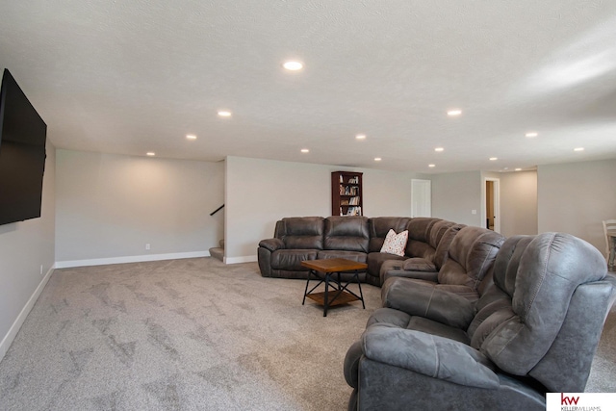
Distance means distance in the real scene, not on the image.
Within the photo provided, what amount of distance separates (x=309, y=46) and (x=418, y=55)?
0.75 m

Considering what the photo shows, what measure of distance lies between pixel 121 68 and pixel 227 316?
8.21 ft

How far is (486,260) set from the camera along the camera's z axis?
2.47 metres

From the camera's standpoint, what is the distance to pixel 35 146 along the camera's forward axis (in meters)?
3.04

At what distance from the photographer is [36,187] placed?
10.7 ft

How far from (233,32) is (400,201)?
831cm

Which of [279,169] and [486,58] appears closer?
[486,58]

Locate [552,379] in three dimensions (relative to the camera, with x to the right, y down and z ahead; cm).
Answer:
(94, 67, 126)

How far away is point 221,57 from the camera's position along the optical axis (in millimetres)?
2270

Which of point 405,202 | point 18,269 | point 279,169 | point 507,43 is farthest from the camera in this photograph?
point 405,202

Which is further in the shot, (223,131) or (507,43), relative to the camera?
(223,131)

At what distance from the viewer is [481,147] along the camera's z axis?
225 inches

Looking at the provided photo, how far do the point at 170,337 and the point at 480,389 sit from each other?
101 inches

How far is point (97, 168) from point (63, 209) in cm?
95

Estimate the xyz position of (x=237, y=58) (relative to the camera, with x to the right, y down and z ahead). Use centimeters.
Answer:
(-49, -103, 229)

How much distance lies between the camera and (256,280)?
5.19 m

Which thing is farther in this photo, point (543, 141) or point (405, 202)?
point (405, 202)

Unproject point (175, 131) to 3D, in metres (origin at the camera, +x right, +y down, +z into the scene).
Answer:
(-1.80, -1.01, 4.45)

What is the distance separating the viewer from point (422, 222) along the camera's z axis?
493cm

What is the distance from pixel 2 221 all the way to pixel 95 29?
1504mm

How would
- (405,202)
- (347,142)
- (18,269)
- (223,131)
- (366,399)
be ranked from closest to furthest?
(366,399), (18,269), (223,131), (347,142), (405,202)

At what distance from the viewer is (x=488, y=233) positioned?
257 cm

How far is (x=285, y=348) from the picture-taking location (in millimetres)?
2703
